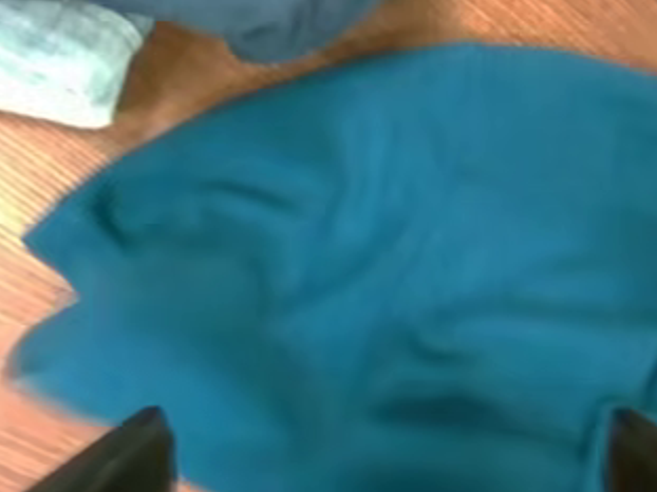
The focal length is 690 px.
[request] I'm wondering how far the surface at 603,226 is from the surface at 512,486. Report lengths in millimetres. Just the number.
[reply] 135
[request] Estimate the distance from the camera to the surface at 603,226. Report lengths in millimetres. Just the number.
[reply] 340
[request] Tell me the distance from the viewpoint to the surface at 512,486. Report lengths in millimetres. Just the number.
[reply] 320
[request] How much more remote from the camera is the surface at 558,298 than the surface at 153,5? Report lengths in millimetres. Just the number.
[reply] 147
[request] Quick one: depth of the surface at 514,248? Report lengths in millimetres. Just the number.
[reply] 332
[request] How far apart, point to point, are the surface at 558,298 and the surface at 470,201? Report lengths in millimetres. Just the number.
[reply] 67
